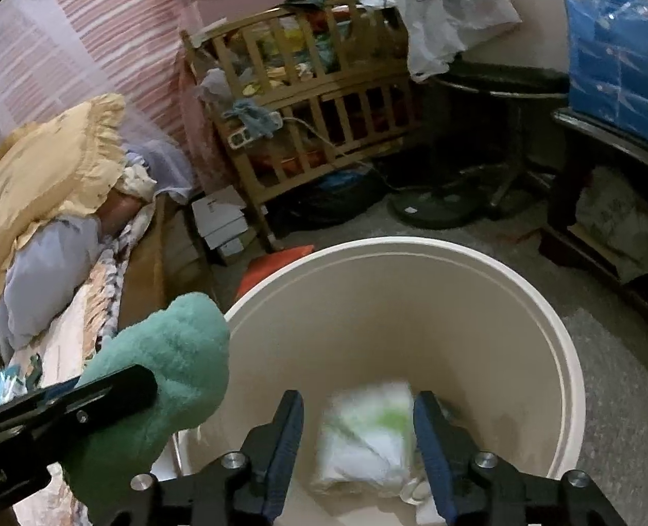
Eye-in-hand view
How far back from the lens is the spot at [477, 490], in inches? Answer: ~2.2 inches
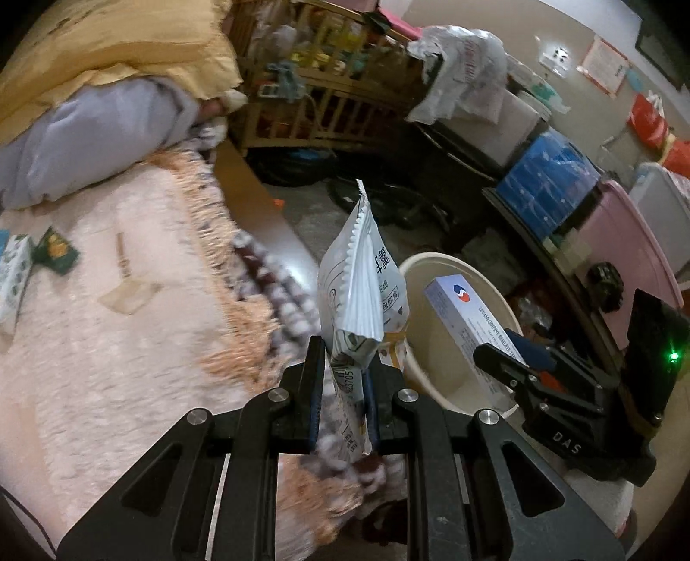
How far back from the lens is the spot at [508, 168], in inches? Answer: ~34.3 inches
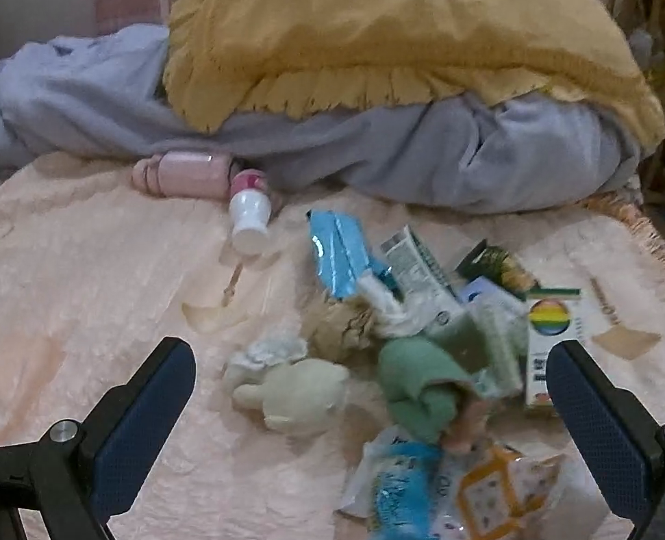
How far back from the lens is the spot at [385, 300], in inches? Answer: ~12.7 inches
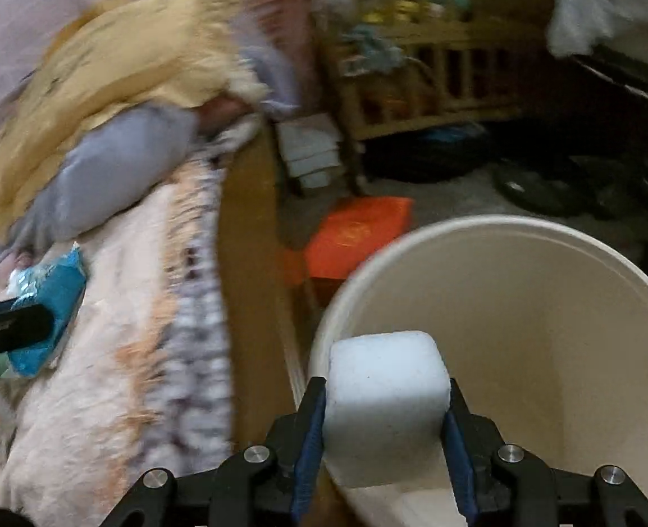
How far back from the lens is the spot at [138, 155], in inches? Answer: ~17.0 inches
